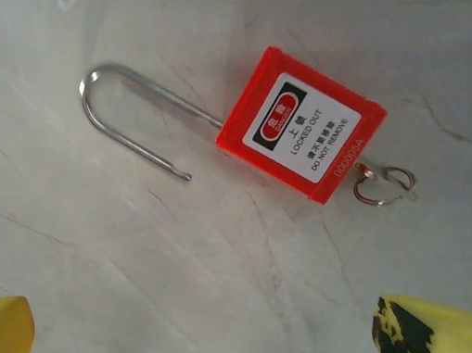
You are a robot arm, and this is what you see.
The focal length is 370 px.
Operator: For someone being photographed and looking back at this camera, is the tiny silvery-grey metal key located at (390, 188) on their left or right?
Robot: left
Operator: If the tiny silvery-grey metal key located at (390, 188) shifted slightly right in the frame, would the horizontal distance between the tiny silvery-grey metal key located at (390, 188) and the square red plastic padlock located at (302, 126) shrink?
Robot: no
